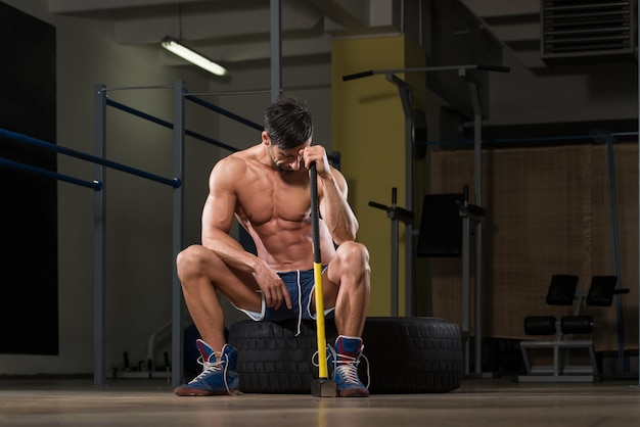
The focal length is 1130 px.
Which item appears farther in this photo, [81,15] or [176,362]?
[81,15]

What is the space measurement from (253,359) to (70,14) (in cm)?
500

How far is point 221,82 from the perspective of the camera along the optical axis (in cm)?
1050

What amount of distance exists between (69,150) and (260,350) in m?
1.36

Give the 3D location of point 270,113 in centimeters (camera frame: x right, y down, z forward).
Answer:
(-15, -29, 332)

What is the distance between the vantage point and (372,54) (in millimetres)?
8656

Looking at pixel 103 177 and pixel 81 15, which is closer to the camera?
pixel 103 177

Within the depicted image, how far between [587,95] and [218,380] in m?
7.90

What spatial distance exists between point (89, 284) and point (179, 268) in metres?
4.99

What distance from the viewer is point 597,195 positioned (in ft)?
25.6

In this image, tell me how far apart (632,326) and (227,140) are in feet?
14.3

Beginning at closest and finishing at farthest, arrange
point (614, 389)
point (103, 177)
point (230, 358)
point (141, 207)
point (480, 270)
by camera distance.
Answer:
point (230, 358) < point (614, 389) < point (103, 177) < point (480, 270) < point (141, 207)

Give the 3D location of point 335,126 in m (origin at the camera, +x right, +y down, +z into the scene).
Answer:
(0.12, -0.68, 8.77)

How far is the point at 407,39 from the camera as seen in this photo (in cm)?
872

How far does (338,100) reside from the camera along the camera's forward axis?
28.8 feet

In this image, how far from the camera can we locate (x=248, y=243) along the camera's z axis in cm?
832

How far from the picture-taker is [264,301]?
3.56 meters

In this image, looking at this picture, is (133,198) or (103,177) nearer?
(103,177)

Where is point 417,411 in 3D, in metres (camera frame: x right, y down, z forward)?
(0.20, 0.41, 2.36)

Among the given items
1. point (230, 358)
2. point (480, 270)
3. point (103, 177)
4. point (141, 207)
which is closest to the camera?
point (230, 358)

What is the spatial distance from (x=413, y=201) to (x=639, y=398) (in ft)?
17.7

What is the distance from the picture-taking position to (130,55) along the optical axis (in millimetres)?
9094

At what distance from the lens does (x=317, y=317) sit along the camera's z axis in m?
3.25
